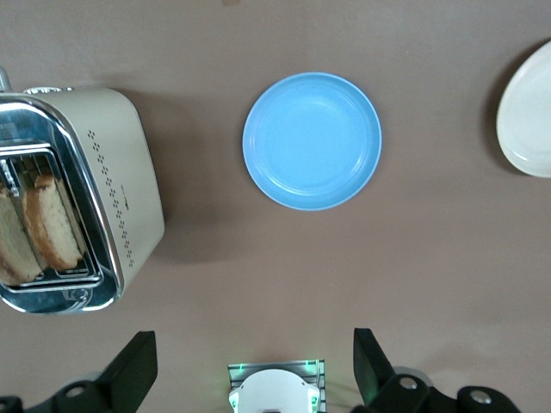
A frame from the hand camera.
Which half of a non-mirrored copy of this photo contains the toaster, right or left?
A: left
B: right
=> A
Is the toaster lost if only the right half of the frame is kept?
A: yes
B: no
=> A
